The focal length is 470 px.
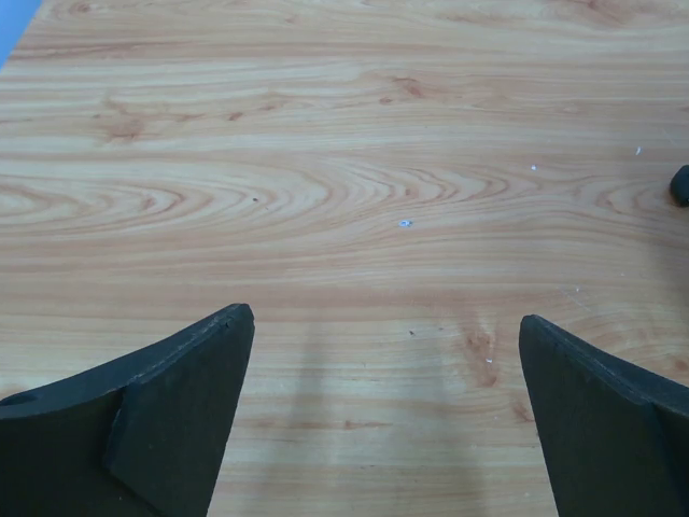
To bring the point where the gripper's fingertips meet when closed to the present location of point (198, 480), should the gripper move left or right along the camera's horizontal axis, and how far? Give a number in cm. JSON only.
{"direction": "left", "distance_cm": 4.8}

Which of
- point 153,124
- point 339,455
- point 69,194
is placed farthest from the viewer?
point 153,124

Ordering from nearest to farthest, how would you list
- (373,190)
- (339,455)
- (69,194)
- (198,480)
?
(198,480) < (339,455) < (373,190) < (69,194)

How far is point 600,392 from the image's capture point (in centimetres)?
8.7

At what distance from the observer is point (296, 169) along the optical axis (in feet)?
0.906

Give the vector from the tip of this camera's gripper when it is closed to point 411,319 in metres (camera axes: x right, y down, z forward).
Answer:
(0.019, 0.009, 0.074)

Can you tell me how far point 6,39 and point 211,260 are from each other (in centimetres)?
28.7

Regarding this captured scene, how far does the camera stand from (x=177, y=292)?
0.804 ft

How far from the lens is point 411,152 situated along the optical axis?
10.77 inches

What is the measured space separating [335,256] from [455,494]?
0.125 meters

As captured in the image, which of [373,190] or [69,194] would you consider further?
[69,194]

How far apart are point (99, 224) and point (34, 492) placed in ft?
0.769

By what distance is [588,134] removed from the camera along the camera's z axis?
10.48 inches

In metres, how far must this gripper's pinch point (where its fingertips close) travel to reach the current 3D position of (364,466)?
0.081

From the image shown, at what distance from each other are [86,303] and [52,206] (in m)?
0.073

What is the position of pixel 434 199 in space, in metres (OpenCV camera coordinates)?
(0.050, -0.032, 0.255)

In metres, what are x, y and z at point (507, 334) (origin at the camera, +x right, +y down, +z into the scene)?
(0.077, 0.036, 0.213)

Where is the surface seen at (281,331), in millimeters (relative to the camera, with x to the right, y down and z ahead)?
(-30, 35, 228)

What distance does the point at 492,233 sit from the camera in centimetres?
24.0

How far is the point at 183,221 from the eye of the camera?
267 mm

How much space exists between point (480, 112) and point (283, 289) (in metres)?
0.163

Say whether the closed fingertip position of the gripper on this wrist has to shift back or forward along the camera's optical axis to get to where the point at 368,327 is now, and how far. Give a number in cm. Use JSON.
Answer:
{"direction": "forward", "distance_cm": 7.5}

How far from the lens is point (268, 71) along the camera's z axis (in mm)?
320

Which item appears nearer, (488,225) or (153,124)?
(488,225)

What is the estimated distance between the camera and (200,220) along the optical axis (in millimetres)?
266

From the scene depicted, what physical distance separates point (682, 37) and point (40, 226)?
42.6 cm
